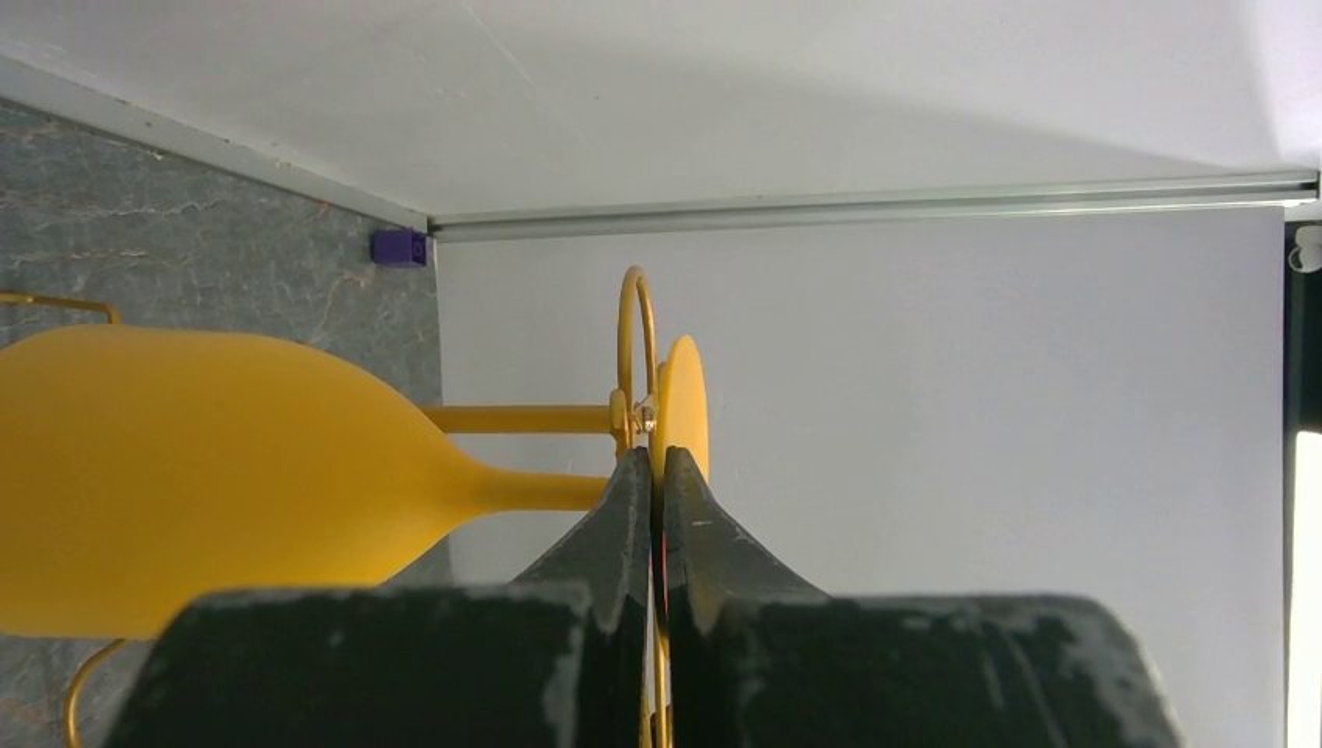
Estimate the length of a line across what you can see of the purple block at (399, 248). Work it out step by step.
Physical size ≈ 5.1 cm
Endpoints: (371, 248), (426, 248)
Size in the image = 426 - 371 = 55 px
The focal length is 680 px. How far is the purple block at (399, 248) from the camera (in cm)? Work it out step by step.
Distance from the camera = focal length · physical size / size in the image = 680 · 5.1 / 55 = 63.1 cm
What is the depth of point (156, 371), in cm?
15.5
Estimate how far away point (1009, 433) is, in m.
0.760
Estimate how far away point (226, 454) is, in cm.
14.5
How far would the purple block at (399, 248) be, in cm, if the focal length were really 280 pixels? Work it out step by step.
Distance from the camera = focal length · physical size / size in the image = 280 · 5.1 / 55 = 26.0 cm
